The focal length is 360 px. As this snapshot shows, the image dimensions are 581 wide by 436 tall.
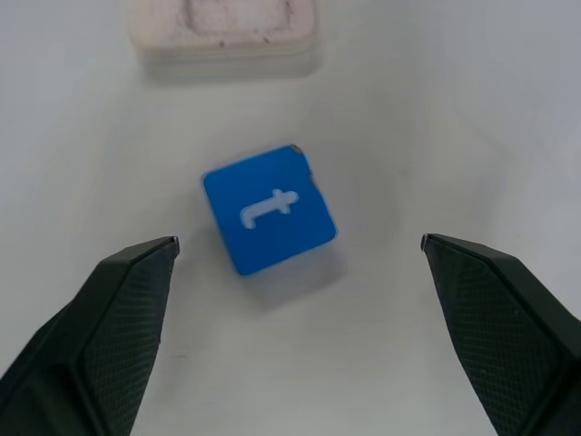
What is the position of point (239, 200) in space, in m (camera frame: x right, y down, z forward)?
(-0.014, -0.005, 0.106)

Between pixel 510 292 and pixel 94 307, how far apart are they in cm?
7.5

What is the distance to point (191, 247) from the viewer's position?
0.353 ft

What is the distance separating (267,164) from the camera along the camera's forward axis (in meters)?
0.110

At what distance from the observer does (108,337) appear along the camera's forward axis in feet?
0.204

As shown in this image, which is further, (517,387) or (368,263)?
(368,263)

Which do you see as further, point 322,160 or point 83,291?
point 322,160

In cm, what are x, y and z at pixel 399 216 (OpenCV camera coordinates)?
(3.7, 0.0, 11.7)

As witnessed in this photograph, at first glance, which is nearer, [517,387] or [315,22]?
[517,387]

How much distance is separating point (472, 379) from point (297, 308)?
49 mm

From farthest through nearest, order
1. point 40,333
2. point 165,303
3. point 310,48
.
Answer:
point 310,48 → point 165,303 → point 40,333

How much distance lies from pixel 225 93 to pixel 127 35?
3.8cm

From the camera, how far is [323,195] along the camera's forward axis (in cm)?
11.6

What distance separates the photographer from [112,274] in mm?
70

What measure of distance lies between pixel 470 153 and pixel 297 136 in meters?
0.062

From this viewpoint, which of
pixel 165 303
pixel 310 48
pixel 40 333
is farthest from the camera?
pixel 310 48

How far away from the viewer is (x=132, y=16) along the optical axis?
0.119 metres

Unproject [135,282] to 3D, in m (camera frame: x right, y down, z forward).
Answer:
(-0.031, 0.014, 0.073)

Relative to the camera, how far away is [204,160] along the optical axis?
115mm

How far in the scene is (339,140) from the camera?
0.400ft

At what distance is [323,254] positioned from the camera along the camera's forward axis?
112 mm

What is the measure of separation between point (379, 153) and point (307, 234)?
0.134 ft
